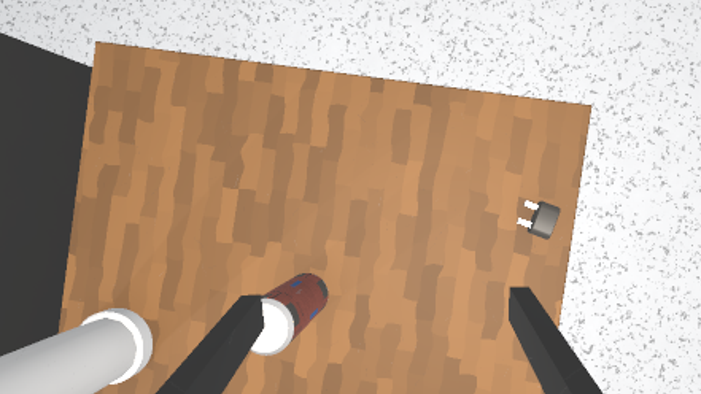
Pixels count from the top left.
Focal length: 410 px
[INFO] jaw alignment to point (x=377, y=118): 1 in left and 3 in up
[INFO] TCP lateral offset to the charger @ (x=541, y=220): 6 in right
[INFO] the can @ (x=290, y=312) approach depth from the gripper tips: 8 in
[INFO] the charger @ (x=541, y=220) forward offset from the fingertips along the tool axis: 12 in
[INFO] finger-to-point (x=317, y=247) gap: 14 in
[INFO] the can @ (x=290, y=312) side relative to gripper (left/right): left
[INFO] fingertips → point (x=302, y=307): 11 in
